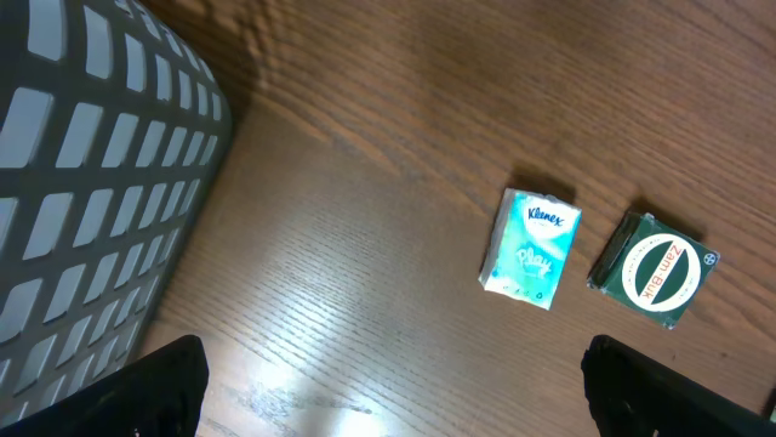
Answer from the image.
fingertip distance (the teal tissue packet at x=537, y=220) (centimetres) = 21
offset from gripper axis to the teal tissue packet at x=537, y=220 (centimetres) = right: 10 / down: 5
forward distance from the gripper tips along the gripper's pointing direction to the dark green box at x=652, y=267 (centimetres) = 16
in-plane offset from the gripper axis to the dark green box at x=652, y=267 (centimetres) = right: 19 / down: 8
